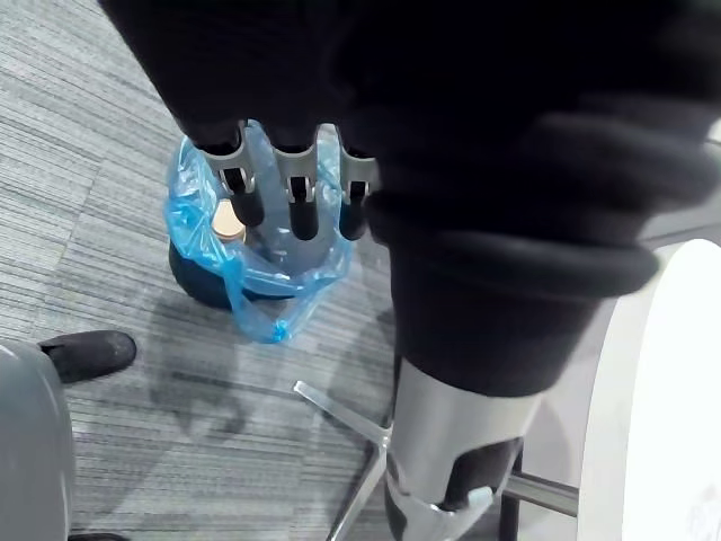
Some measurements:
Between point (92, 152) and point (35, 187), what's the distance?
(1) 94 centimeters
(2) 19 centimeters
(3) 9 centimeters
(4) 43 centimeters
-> 3
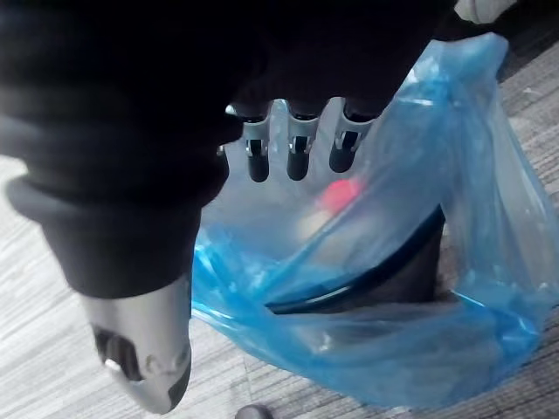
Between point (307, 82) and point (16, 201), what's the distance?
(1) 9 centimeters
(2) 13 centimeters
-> 1
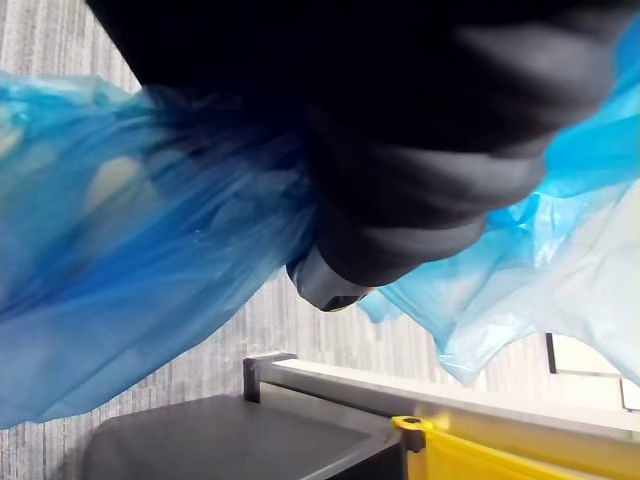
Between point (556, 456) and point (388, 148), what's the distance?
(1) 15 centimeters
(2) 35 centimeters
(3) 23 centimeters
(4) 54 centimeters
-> 2
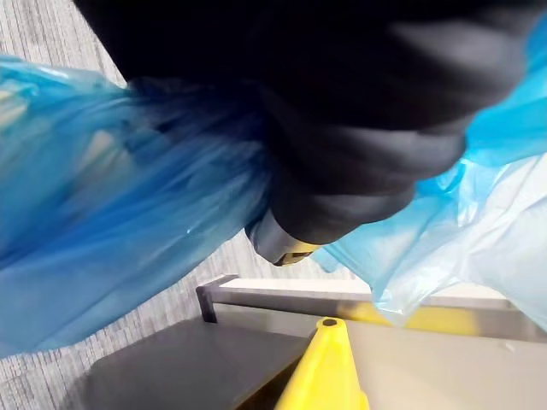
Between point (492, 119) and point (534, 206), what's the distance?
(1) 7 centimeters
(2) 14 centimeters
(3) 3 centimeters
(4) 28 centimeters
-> 1
